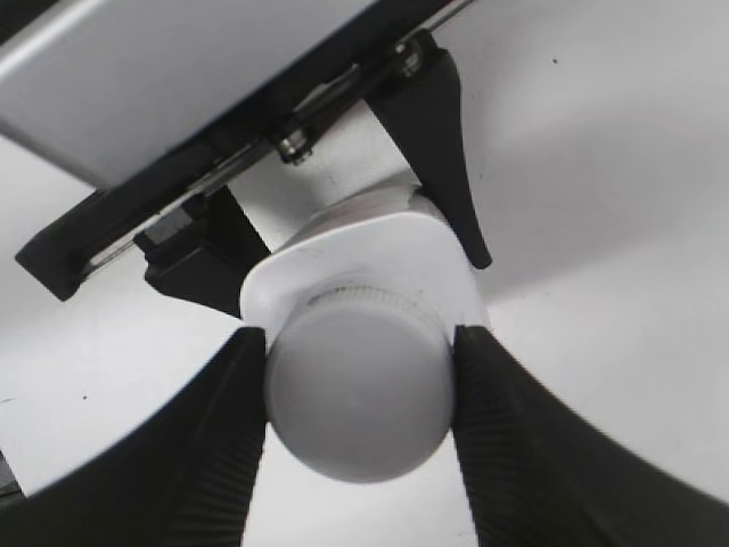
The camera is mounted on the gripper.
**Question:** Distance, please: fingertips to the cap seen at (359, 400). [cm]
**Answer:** 2.3cm

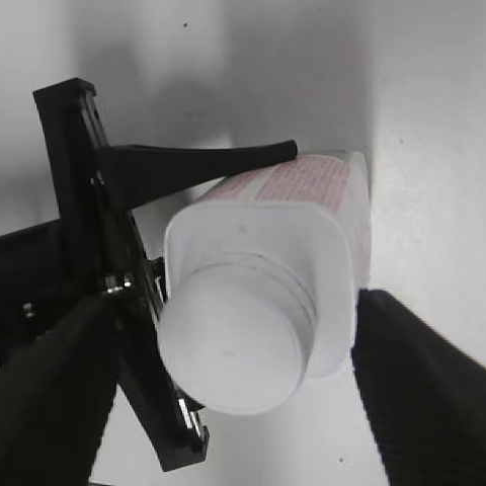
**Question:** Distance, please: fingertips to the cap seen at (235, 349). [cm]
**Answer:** 0.8cm

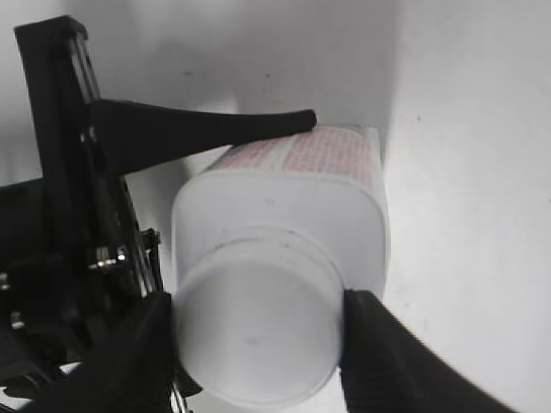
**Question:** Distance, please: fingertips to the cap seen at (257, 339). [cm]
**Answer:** 1.9cm

